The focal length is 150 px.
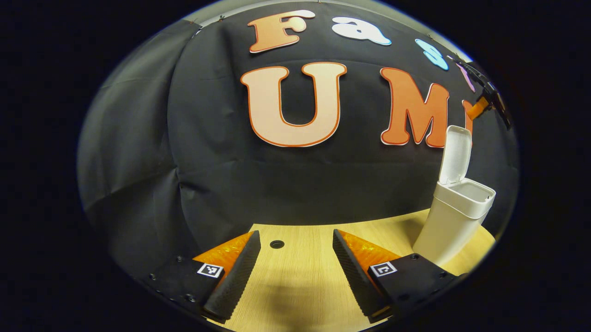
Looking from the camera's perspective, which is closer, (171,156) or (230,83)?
(171,156)

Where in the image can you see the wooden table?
(295, 281)

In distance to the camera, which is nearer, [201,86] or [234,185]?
[201,86]

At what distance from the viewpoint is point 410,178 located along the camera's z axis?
47.5 cm

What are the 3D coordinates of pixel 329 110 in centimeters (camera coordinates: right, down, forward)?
(10.9, -20.7, 42.6)

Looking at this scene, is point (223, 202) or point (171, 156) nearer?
point (171, 156)

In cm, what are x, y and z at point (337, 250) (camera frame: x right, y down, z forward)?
(4.2, 9.2, 12.3)

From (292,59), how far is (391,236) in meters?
0.868

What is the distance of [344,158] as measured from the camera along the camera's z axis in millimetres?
480

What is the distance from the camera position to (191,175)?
1.433 ft

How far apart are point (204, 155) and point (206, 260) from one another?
1.581 feet

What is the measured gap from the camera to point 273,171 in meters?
0.529

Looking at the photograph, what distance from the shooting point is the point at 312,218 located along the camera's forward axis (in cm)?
60.7

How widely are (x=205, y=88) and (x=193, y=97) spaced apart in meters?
0.059

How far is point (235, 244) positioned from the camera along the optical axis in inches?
4.37

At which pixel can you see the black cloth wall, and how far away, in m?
[217, 152], 0.498 m

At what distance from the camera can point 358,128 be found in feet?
1.428

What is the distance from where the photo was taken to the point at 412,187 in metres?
0.491

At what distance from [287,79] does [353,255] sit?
533 millimetres
